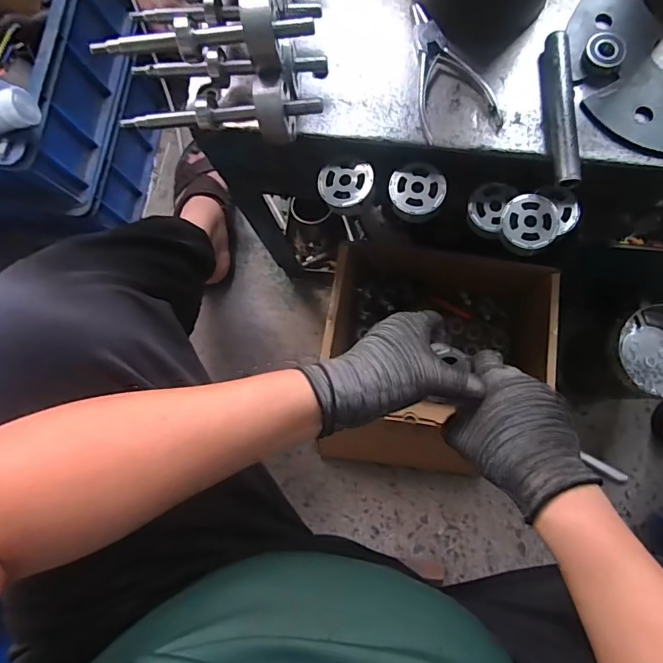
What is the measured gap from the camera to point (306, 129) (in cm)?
41.6

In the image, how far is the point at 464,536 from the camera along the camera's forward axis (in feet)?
2.494

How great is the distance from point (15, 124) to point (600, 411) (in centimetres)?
94.1

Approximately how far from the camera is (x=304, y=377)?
14.16 inches

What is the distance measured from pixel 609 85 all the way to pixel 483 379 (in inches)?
11.28

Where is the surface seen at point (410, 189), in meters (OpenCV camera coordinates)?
(0.075, -0.132, 0.426)

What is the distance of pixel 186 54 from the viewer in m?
0.353

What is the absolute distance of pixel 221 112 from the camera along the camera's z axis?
385 mm

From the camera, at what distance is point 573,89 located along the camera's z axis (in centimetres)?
39.4

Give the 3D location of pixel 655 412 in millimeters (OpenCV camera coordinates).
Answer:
(564, 141, 749)

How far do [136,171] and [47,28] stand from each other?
0.869ft

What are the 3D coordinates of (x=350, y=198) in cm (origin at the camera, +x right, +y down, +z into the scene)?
(1.9, -12.2, 42.8)

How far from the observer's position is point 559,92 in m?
0.380

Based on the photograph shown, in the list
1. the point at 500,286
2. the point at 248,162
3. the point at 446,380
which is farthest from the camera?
the point at 500,286

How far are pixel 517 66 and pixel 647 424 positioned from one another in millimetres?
654

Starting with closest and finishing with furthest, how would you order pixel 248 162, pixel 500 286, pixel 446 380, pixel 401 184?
pixel 446 380 < pixel 401 184 < pixel 248 162 < pixel 500 286

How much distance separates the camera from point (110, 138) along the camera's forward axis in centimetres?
82.0

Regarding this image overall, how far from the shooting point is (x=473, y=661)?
0.307 metres

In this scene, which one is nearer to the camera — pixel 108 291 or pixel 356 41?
pixel 108 291

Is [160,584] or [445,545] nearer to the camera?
[160,584]

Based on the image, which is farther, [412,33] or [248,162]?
[248,162]

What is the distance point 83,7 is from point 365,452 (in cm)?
79.7

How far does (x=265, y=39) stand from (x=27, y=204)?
660mm
